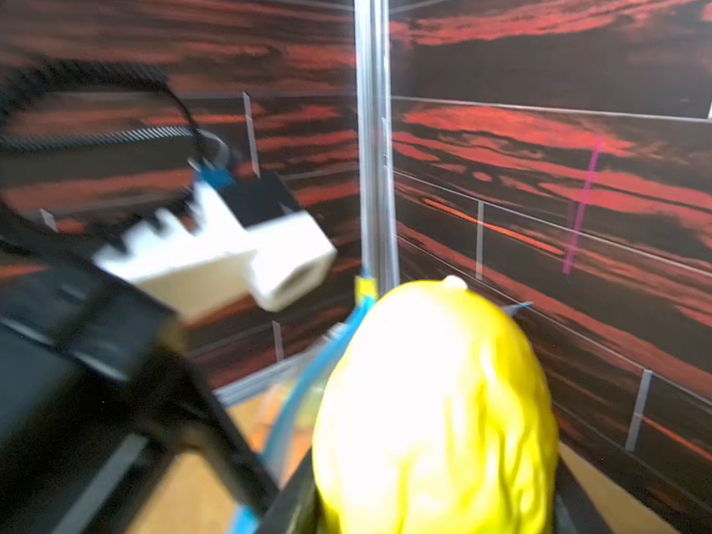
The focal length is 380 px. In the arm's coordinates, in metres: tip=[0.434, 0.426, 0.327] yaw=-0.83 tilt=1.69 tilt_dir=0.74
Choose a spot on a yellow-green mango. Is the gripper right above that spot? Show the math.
Yellow-green mango: pixel (435, 424)
Where the gripper would land: (416, 460)
Gap right in the picture ≈ 0.003 m
Gap up in the picture ≈ -0.019 m, ignoring height (the point only appears above the landing spot because of the viewpoint)
Picture right, in the arm's axes = (cos(yaw), sin(yaw)) = (cos(-0.83), sin(-0.83)) = (0.675, -0.738)
Picture up, in the arm's axes = (-sin(yaw), cos(yaw)) = (0.738, 0.675)
Move = gap right · picture right + gap up · picture up = 0.003 · (0.675, -0.738) + (-0.019) · (0.738, 0.675) = (-0.012, -0.015) m
Goal = tip + move = (0.434, 0.426) + (-0.012, -0.015) = (0.422, 0.411) m
Distance to move = √((-0.012)² + (-0.015)²) = 0.019 m
Lined up (within 0.02 m)? 0.019 < 0.02, so yes
